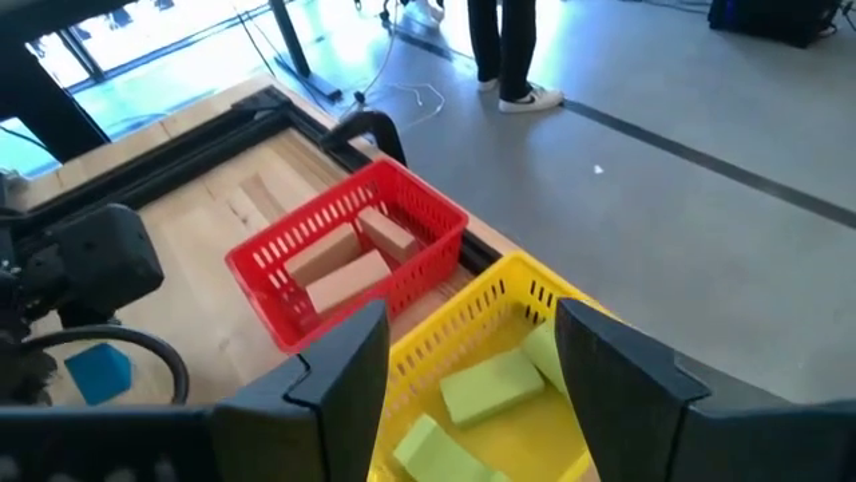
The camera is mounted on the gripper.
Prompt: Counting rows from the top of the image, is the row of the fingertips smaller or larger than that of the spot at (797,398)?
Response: smaller

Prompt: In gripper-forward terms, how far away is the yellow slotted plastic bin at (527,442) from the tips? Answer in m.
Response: about 0.104 m

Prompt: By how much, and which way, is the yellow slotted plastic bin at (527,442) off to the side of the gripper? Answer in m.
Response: right by 0.045 m

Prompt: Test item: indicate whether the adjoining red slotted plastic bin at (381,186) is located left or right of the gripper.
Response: left

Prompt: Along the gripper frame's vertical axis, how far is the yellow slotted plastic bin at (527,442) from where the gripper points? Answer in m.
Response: down by 0.146 m

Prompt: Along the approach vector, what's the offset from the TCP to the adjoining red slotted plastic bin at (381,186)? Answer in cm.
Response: about 27.7 cm

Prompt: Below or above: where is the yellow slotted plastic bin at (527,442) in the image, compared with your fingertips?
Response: below

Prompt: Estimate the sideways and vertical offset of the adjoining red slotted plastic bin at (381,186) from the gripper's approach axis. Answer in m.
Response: left by 0.057 m, then down by 0.032 m

